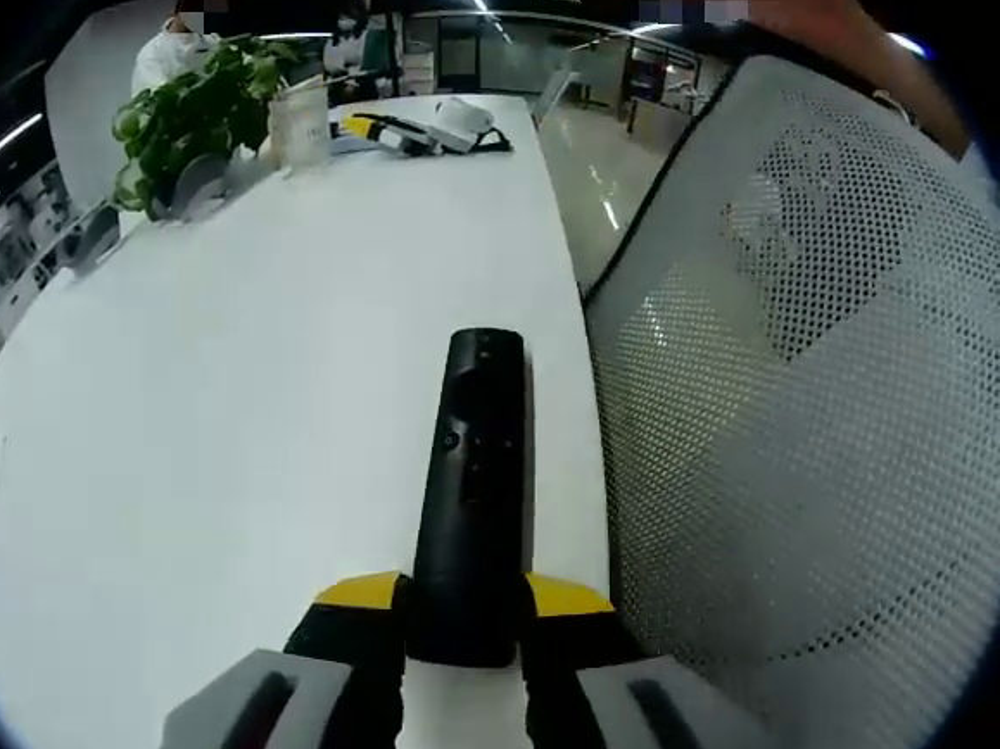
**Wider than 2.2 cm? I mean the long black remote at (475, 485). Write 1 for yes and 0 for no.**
1

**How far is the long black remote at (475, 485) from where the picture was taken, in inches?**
4.7 in

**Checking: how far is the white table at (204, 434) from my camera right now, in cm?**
16.1 cm

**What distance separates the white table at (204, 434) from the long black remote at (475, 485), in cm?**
15.2 cm

